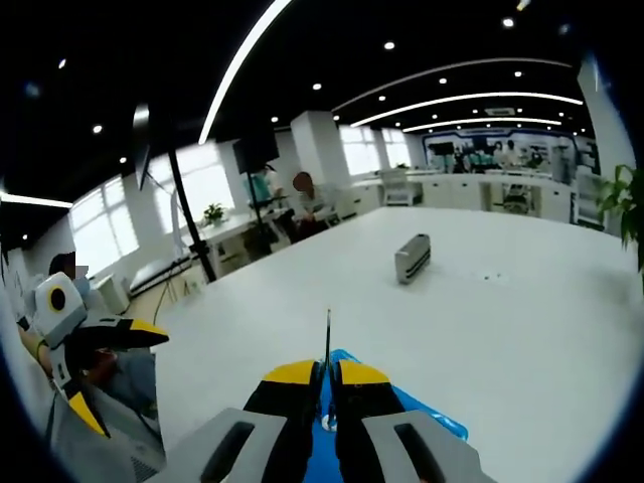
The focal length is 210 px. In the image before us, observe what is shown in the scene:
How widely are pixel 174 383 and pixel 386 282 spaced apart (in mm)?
452

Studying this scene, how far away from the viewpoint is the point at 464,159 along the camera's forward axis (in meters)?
4.020

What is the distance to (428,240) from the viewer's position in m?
0.419

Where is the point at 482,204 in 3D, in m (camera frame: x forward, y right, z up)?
(1.897, 1.813, 0.613)

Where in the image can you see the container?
(438, 419)

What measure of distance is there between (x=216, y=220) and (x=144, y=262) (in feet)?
6.564

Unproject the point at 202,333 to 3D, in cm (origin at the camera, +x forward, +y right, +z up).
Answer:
(37.9, -26.0, -16.1)

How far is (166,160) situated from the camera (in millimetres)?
2958

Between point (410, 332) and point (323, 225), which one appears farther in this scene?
point (323, 225)

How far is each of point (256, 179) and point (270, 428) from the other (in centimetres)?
198.7

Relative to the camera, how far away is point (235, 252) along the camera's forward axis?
3178 millimetres

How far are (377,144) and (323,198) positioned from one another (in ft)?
14.145

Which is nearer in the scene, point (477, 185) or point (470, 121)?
point (477, 185)

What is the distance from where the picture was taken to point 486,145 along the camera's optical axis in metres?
3.419

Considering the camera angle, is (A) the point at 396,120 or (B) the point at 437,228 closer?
(B) the point at 437,228

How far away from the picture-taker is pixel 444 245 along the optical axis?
0.520 meters

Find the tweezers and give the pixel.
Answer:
(327,343)

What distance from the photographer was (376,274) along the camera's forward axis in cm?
46.4

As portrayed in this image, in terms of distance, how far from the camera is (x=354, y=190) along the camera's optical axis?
3541 mm
